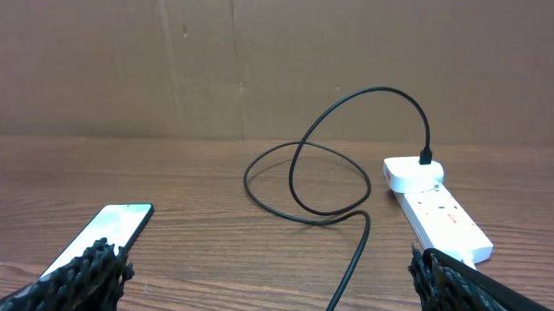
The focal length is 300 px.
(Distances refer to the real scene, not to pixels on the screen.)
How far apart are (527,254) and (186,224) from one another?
1.310 feet

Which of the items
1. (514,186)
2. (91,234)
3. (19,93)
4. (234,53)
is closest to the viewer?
(91,234)

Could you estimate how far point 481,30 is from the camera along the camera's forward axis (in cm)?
49.1

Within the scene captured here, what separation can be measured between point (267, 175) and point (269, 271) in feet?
0.667

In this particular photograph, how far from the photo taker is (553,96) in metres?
0.518

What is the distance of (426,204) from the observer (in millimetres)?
373

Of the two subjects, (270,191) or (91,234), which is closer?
(91,234)

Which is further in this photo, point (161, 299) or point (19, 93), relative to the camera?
point (19, 93)

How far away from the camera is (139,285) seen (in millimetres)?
312

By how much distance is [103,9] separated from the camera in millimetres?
576

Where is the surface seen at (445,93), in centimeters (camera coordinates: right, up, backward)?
(30.7, 11.3, -54.5)

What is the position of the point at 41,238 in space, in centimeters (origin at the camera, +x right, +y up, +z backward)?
(-30.8, -10.8, -38.6)

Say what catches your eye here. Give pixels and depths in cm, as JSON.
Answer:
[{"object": "brown cardboard wall", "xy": [277, 63], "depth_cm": 56.9}]

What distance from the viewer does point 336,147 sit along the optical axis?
1.940ft

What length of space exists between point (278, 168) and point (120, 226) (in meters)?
0.257

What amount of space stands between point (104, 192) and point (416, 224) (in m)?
0.461

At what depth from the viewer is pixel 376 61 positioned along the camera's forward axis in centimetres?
54.0

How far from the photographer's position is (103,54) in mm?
619
